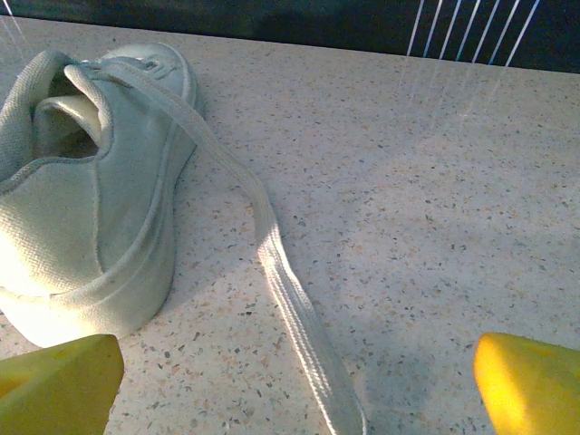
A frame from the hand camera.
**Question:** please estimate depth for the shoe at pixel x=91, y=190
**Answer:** 14.1 centimetres

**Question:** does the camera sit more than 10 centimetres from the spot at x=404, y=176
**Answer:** Yes

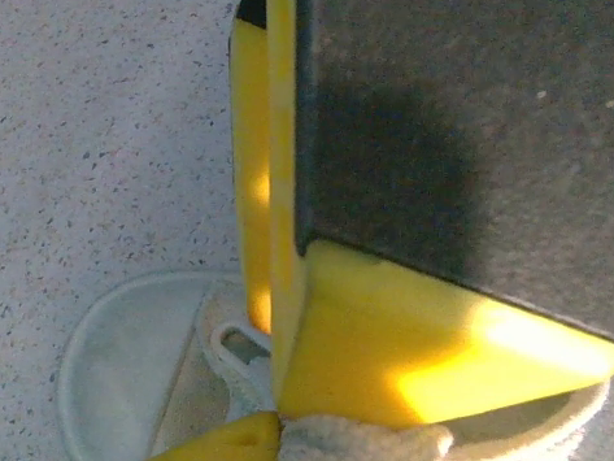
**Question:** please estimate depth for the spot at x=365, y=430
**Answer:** 6.4 centimetres

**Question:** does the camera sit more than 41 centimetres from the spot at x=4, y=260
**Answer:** No

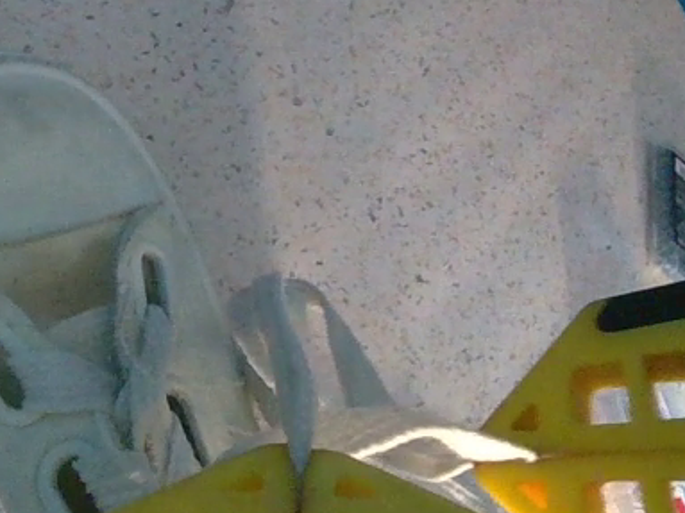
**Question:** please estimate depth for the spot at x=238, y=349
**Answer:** 16.7 centimetres

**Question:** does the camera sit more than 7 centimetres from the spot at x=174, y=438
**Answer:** Yes

